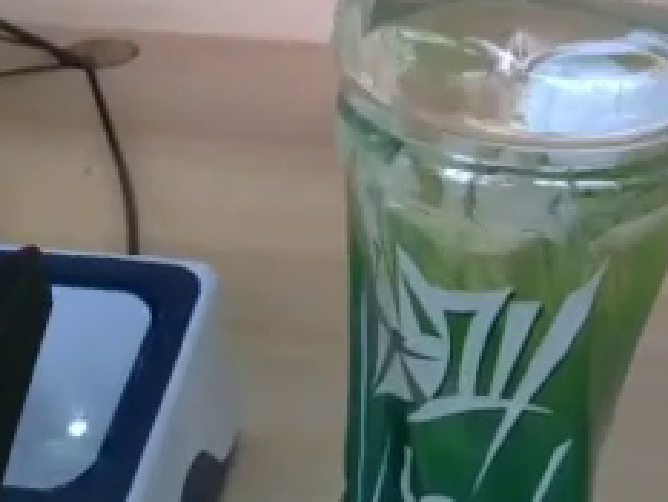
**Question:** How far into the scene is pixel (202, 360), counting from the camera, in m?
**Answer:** 0.26 m

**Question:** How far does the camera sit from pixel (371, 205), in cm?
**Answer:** 16 cm

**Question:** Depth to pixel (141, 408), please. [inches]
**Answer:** 9 in

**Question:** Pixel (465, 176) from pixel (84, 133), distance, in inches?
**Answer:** 15 in

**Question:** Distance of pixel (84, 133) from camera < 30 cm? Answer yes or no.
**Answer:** no

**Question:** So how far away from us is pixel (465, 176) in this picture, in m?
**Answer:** 0.14 m

